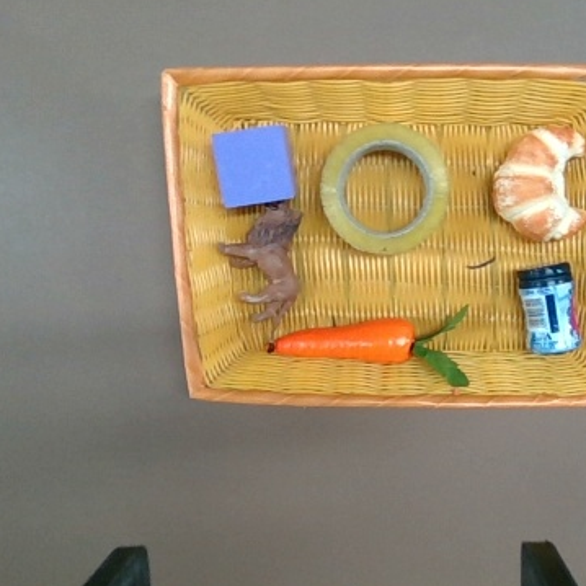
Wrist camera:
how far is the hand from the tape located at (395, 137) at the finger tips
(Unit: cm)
45.0
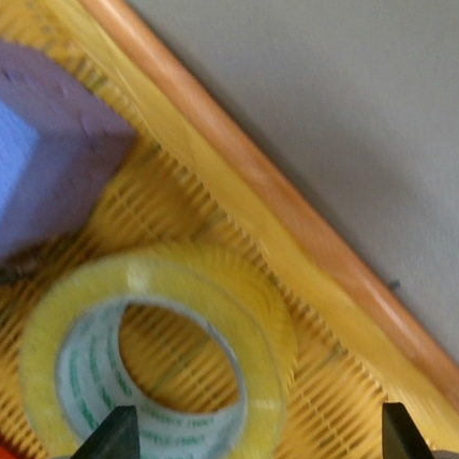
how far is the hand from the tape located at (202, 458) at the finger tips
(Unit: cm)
3.7
